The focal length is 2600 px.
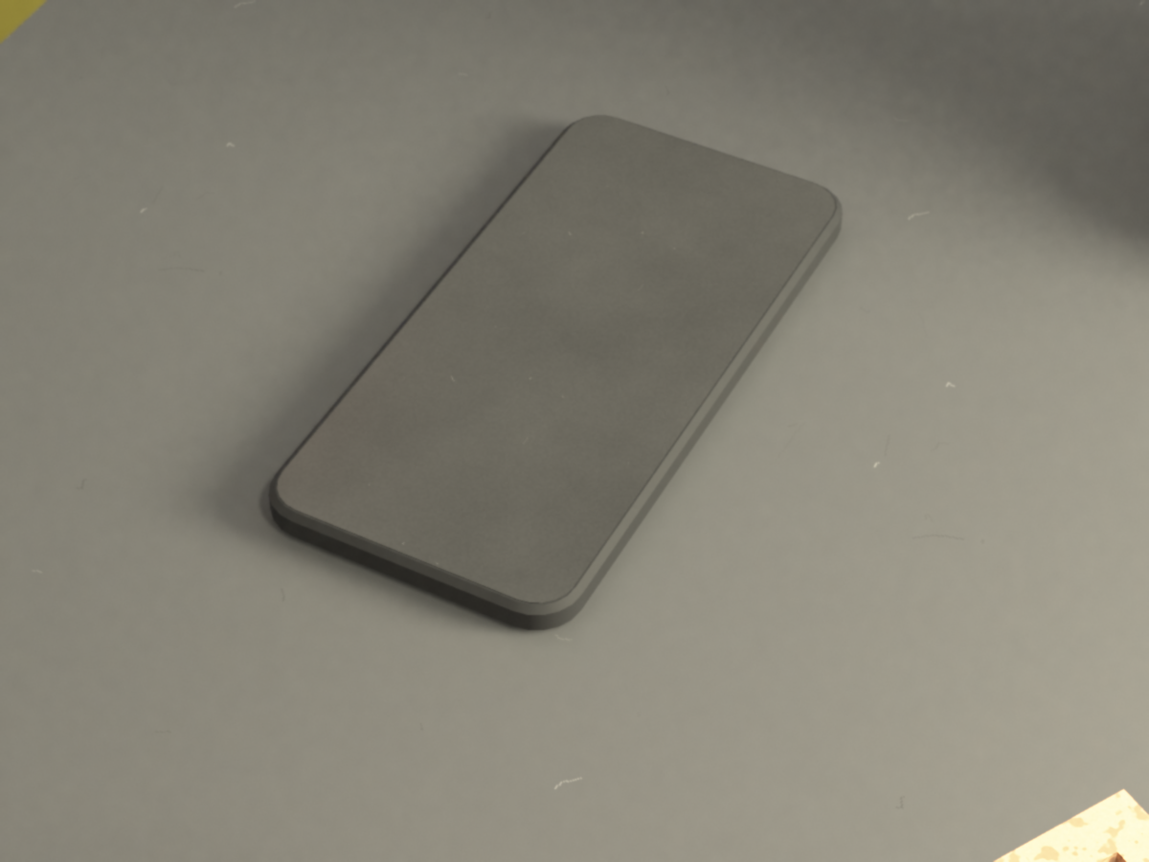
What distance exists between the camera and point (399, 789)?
0.53 metres

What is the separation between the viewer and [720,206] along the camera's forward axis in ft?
2.10

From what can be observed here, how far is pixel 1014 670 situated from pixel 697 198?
15.7cm

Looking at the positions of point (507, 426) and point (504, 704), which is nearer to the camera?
point (504, 704)

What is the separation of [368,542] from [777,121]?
18.4 cm

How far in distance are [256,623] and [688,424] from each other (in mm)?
108

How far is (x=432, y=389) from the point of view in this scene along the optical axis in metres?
0.60

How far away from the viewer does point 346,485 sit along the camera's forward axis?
22.62 inches

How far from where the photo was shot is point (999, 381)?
610 millimetres

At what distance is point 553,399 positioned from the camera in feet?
1.95

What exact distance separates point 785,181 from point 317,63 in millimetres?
135

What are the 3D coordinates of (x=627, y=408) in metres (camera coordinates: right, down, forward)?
(0.012, -0.005, 0.592)

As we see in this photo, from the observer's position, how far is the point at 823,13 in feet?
2.33

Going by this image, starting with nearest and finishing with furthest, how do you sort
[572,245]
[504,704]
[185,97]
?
1. [504,704]
2. [572,245]
3. [185,97]

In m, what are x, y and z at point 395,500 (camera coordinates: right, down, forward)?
(-0.039, 0.015, 0.571)

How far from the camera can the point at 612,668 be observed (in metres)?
0.55

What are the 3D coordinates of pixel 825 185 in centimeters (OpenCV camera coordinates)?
(6.4, -6.2, 66.0)

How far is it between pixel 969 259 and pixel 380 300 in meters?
0.14

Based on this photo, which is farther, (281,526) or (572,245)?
(572,245)

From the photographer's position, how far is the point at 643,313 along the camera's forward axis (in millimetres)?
614

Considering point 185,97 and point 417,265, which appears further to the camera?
point 185,97

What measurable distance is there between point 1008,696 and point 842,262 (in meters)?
0.14

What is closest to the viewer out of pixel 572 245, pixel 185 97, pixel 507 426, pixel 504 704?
pixel 504 704
